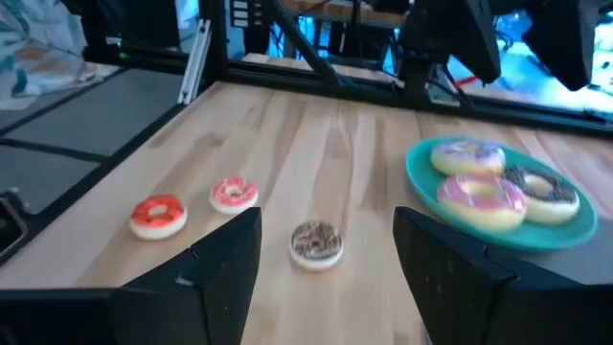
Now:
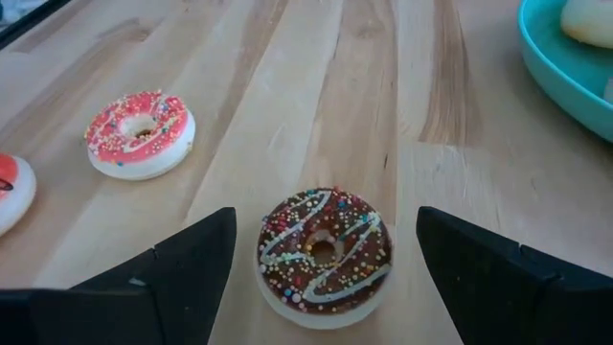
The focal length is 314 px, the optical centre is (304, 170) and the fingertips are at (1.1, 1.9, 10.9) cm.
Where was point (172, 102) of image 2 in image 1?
[249, 182]
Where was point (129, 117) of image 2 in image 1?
[229, 186]
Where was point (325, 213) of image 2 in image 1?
[317, 229]
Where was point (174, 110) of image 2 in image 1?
[250, 186]
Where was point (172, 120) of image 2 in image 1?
[250, 190]
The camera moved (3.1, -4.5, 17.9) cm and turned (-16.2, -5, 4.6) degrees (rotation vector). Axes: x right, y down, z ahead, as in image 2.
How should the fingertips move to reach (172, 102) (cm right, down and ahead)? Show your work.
Match in image 1: (249, 182)
Lens distortion: small
Corrected for the turn = (249, 182) rotated by (16.2, 5, -4.6) degrees = (273, 95)
Shift in x = 273 - 172 = 101 px
Pixels from centre = 273 - 304 = -31 px
Depth = (focal length · move right - pixels from centre · move ahead) / shift = (314 · 3.1 - (-31) · 17.9) / 101 = (973.4 - (-554.9)) / 101 = 1528.3 / 101 = 15.1 cm
Right of the camera = (x - centre x) · depth / focal length = (172 - 304) · 15.1 / 314 = -6.3 cm
Down from the camera = (y - centre y) · depth / focal length = (102 - 170) · 15.1 / 314 = -3.3 cm
From the fingertips = (right, down, depth) - fingertips = (-6.3, -3.3, 15.1) - (1.1, 1.9, 10.9) = (-7.4, -5.2, 4.2) cm
Between the fingers? no
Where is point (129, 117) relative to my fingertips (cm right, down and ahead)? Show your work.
Match in image 1: (229, 186)
Lens distortion: small
Corrected for the turn = (229, 186) rotated by (16.2, 5, -4.6) degrees = (254, 101)
Shift in x = 254 - 129 = 125 px
Pixels from centre = 254 - 304 = -50 px
Depth = (focal length · move right - pixels from centre · move ahead) / shift = (314 · 3.1 - (-50) · 17.9) / 125 = (973.4 - (-895)) / 125 = 1868.4 / 125 = 14.9 cm
Right of the camera = (x - centre x) · depth / focal length = (129 - 304) · 14.9 / 314 = -8.3 cm
Down from the camera = (y - centre y) · depth / focal length = (117 - 170) · 14.9 / 314 = -2.5 cm
From the fingertips = (right, down, depth) - fingertips = (-8.3, -2.5, 14.9) - (1.1, 1.9, 10.9) = (-9.4, -4.4, 4.0) cm
Between the fingers? no
